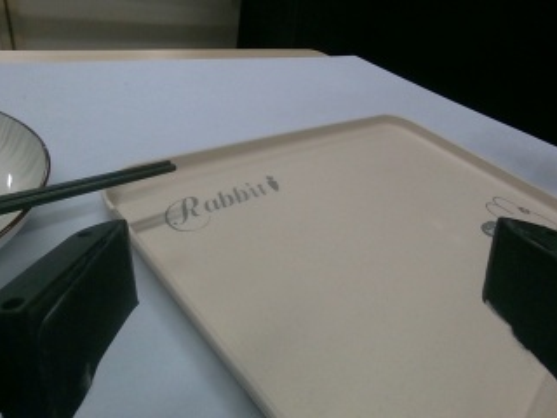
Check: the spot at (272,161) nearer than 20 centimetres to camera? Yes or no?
No.
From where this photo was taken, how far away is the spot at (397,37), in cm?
102.1
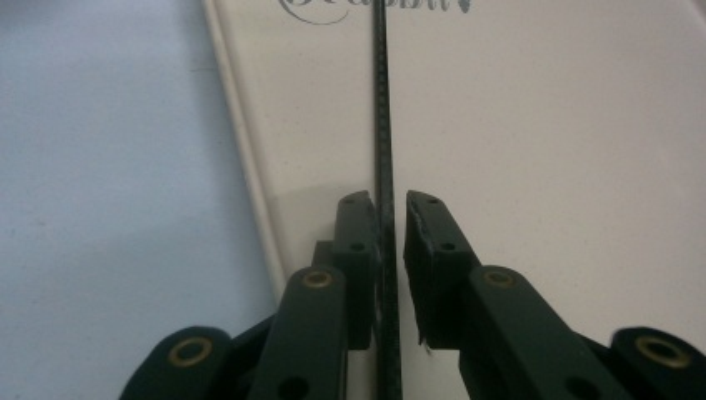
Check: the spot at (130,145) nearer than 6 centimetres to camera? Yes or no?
No.
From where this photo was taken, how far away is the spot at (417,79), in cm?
14.9
